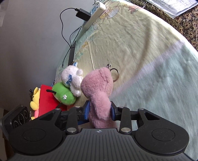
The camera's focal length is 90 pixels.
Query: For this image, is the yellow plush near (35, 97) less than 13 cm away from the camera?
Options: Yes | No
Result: No
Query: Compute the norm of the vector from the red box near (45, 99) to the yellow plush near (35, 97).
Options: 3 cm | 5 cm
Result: 5 cm
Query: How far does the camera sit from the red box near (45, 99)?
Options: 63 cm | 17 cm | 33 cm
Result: 33 cm
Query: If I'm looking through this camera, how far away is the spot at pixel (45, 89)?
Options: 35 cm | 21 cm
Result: 35 cm
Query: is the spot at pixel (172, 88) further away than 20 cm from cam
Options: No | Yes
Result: No
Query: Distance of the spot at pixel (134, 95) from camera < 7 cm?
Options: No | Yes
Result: No
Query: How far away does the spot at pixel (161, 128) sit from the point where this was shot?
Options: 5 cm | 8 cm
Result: 5 cm
